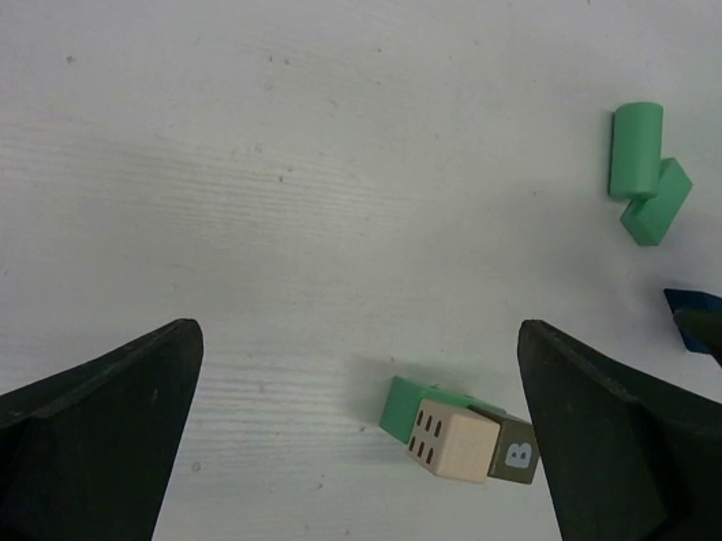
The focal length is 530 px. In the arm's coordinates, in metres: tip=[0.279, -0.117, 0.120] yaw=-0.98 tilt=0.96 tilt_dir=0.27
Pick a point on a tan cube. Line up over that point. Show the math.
Tan cube: at (452, 441)
Going straight down, the gripper lands at: (260, 330)
Error right in the image ≈ 0.074 m
Error up in the image ≈ -0.048 m
Image right, in the arm's axes = (cos(yaw), sin(yaw)) = (cos(-0.98), sin(-0.98)) = (0.557, -0.830)
Image up, in the arm's axes = (-sin(yaw), cos(yaw)) = (0.830, 0.557)
Move = error right × image right + error up × image up = 0.074 × (0.557, -0.830) + (-0.048) × (0.830, 0.557) = (0.001, -0.088) m
Goal = tip + move = (0.279, -0.117) + (0.001, -0.088) = (0.280, -0.205) m
Distance to move = √(0.001² + (-0.088)²) = 0.088 m
Lined up already (within 0.02 m)? 0.088 ≥ 0.02, so no
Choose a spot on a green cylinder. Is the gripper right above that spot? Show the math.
Green cylinder: at (638, 122)
Going straight down, the gripper lands at: (260, 330)
Error right in the image ≈ 0.237 m
Error up in the image ≈ 0.130 m
Image right, in the arm's axes = (cos(yaw), sin(yaw)) = (cos(-0.98), sin(-0.98)) = (0.557, -0.830)
Image up, in the arm's axes = (-sin(yaw), cos(yaw)) = (0.830, 0.557)
Move = error right × image right + error up × image up = 0.237 × (0.557, -0.830) + 0.130 × (0.830, 0.557) = (0.240, -0.124) m
Goal = tip + move = (0.279, -0.117) + (0.240, -0.124) = (0.519, -0.241) m
Distance to move = √(0.240² + (-0.124)²) = 0.270 m
Lined up (within 0.02 m)? 0.270 ≥ 0.02, so no
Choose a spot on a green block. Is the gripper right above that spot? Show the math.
Green block: at (646, 217)
Going straight down, the gripper lands at: (260, 330)
Error right in the image ≈ 0.255 m
Error up in the image ≈ 0.070 m
Image right, in the arm's axes = (cos(yaw), sin(yaw)) = (cos(-0.98), sin(-0.98)) = (0.557, -0.830)
Image up, in the arm's axes = (-sin(yaw), cos(yaw)) = (0.830, 0.557)
Move = error right × image right + error up × image up = 0.255 × (0.557, -0.830) + 0.070 × (0.830, 0.557) = (0.200, -0.173) m
Goal = tip + move = (0.279, -0.117) + (0.200, -0.173) = (0.479, -0.290) m
Distance to move = √(0.200² + (-0.173)²) = 0.264 m
Lined up (within 0.02 m)? 0.264 ≥ 0.02, so no
